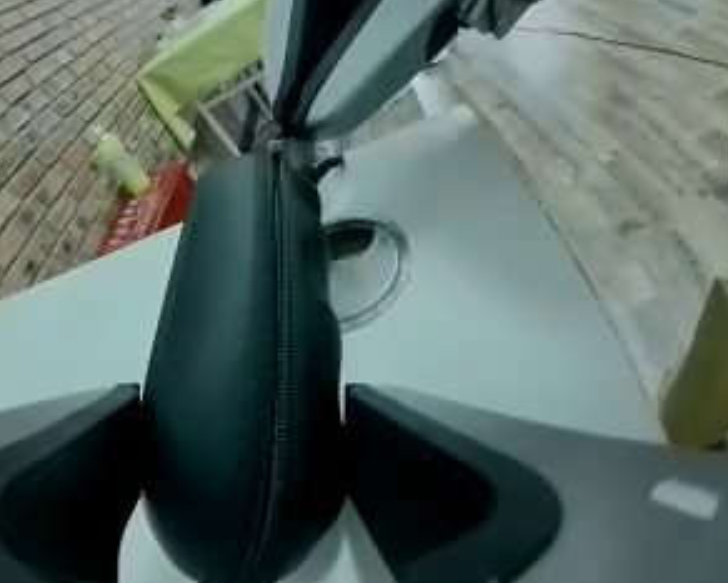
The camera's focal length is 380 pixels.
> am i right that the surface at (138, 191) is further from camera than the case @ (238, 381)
Yes.
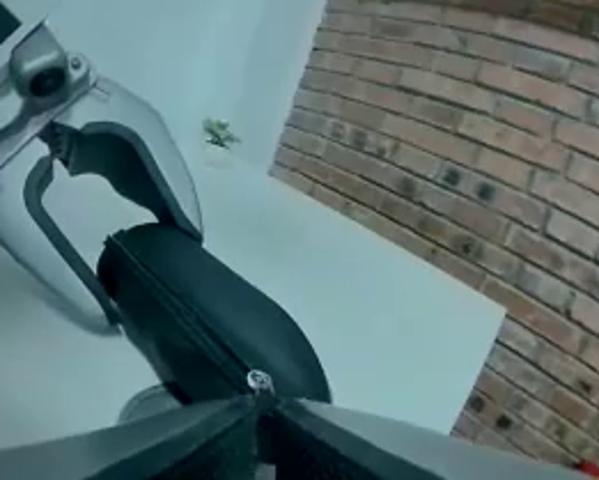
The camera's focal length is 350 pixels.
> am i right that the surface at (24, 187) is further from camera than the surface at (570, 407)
No.
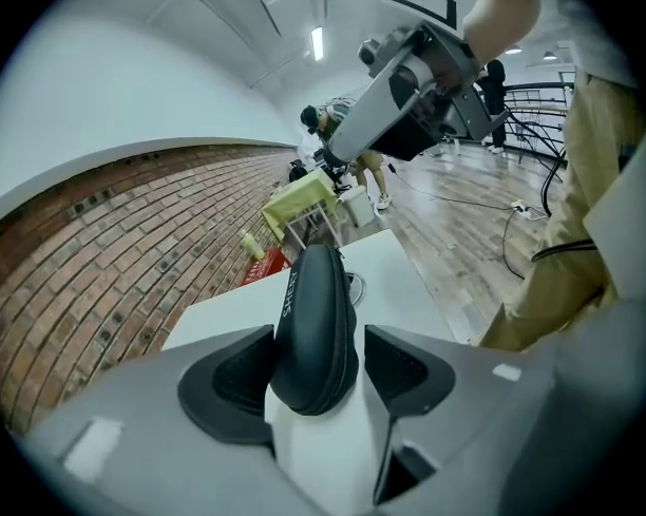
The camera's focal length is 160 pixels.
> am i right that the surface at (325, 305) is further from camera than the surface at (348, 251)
No.
